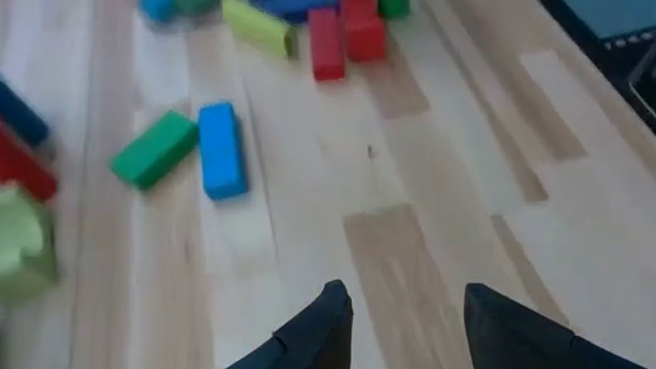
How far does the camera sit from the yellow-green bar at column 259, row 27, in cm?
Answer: About 33.5 cm.
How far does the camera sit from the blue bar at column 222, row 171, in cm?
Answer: About 26.8 cm.
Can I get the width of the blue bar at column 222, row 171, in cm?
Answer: My estimate is 2.6 cm.
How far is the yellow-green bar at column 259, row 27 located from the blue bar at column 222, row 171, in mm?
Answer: Approximately 144 mm.
